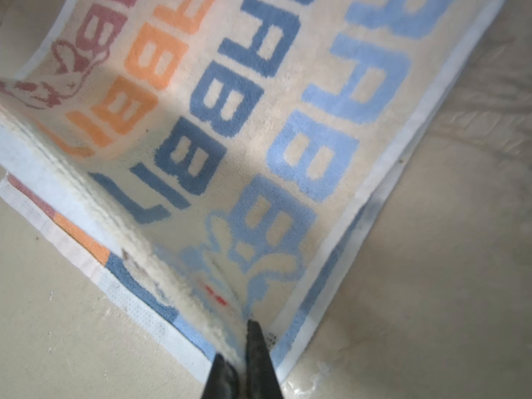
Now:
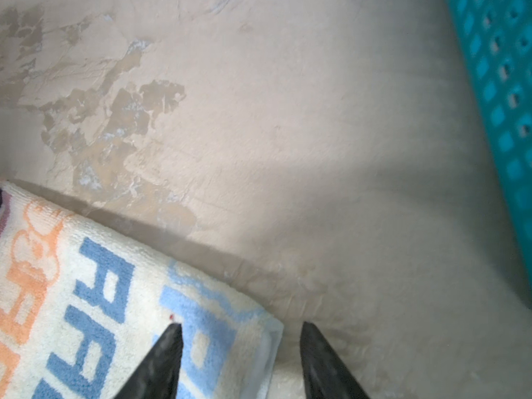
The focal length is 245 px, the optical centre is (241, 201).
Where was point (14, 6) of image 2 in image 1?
out of view
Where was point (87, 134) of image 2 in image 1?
out of view
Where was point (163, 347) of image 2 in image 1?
on the gripper
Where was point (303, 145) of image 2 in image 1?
out of view
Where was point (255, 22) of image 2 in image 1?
out of view
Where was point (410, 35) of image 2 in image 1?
out of view
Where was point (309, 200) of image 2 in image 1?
out of view
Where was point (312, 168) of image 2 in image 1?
out of view
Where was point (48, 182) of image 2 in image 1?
out of view
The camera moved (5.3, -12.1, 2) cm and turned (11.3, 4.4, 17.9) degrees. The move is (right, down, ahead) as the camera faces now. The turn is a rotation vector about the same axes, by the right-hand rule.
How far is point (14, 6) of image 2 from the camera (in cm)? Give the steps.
Match in image 1: out of view, so can't triangulate
Estimated depth ≈ 24.6 cm
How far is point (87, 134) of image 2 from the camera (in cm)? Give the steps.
Match in image 1: out of view, so can't triangulate
Estimated depth ≈ 18.3 cm
